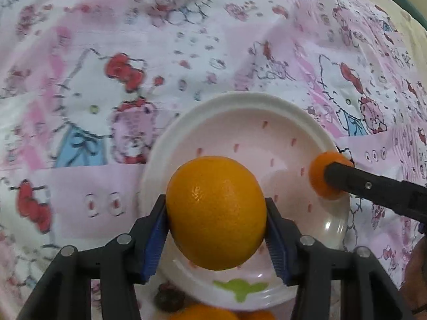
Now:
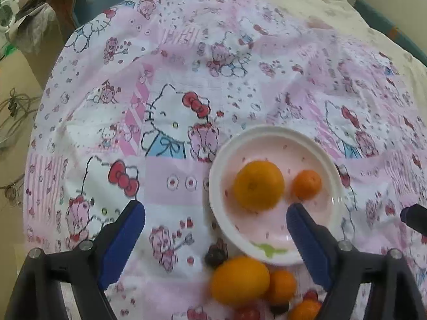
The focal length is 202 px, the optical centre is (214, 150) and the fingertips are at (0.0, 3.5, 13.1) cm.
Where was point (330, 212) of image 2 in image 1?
[326, 219]
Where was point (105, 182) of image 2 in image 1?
[16, 214]
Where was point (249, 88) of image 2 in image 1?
[208, 37]
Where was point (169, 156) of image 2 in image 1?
[84, 164]
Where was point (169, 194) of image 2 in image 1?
[89, 223]
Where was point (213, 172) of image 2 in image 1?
[148, 180]
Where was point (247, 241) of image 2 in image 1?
[210, 283]
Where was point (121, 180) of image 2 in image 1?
[31, 209]
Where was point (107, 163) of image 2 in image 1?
[13, 186]
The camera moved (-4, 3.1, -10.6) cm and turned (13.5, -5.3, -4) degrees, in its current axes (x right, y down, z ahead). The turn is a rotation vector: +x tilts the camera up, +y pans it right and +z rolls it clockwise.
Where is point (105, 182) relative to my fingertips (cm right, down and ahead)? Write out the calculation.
Match in image 1: (16, 214)
Lens distortion: too large to triangulate
Depth by eye ≈ 21.2 cm
Right of the camera ≈ -13.0 cm
Down from the camera ≈ 3.8 cm
Offset = (right, down, depth) - fingertips = (-13.0, 3.8, 21.2) - (0.0, 3.5, 13.1) = (-13.0, 0.3, 8.1) cm
Would the fingertips close on that exact spot? no
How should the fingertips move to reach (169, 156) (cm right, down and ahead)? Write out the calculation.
Match in image 1: (84, 164)
Lens distortion: too large to triangulate
Depth by eye ≈ 25.5 cm
Right of the camera = (x - centre x) * depth / focal length = (169 - 214) * 25.5 / 202 = -5.7 cm
Down from the camera = (y - centre y) * depth / focal length = (156 - 150) * 25.5 / 202 = 0.8 cm
Offset = (right, down, depth) - fingertips = (-5.7, 0.8, 25.5) - (0.0, 3.5, 13.1) = (-5.7, -2.7, 12.4) cm
Would the fingertips close on that exact spot? no
